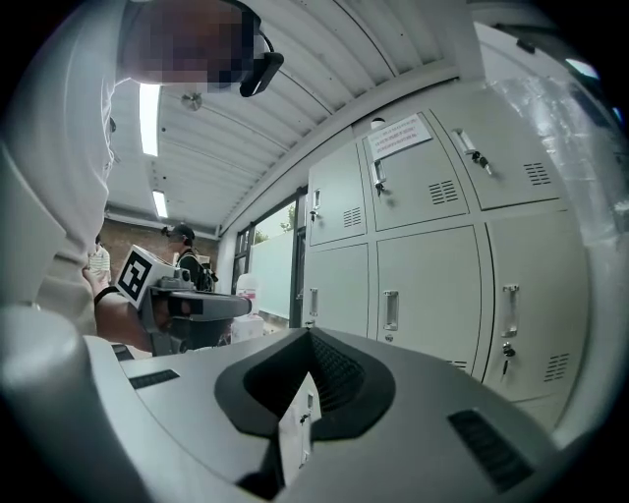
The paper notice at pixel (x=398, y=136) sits 1.3 ft from the camera.
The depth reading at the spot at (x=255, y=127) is 4.4 ft.
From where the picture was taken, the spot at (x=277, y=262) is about 7.7 ft away.
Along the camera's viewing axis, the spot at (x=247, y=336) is 4.6 ft out.
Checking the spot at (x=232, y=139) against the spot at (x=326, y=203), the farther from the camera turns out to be the spot at (x=232, y=139).
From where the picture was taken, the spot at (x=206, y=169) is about 6.2 ft away.
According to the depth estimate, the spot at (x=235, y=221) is 11.4 ft from the camera.
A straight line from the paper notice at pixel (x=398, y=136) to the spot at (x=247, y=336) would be 6.3 ft long.
